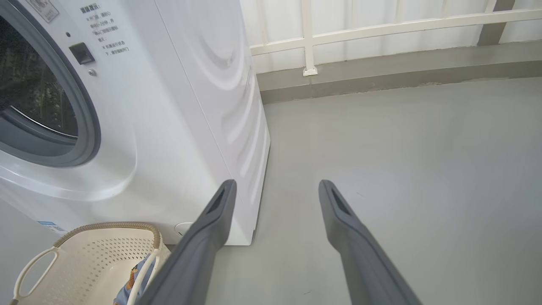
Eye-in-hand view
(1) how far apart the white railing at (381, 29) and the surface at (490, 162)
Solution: ~68.1 cm
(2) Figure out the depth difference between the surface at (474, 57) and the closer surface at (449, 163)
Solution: ~32.3 cm
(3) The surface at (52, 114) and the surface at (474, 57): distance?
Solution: ~149.6 cm
